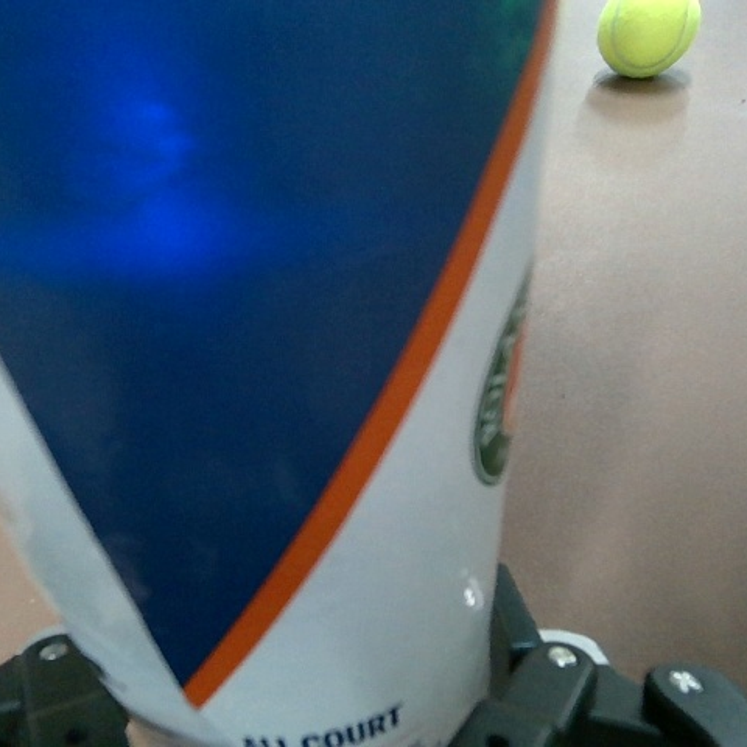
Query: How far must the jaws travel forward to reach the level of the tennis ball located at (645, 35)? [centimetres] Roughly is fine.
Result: 28 centimetres
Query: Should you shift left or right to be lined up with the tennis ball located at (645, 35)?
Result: right
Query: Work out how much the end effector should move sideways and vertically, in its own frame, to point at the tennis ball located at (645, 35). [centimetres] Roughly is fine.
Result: 21 centimetres right; 28 centimetres up
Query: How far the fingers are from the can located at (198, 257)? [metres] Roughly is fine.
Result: 0.13 metres
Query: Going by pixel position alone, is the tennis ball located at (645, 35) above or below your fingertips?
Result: above
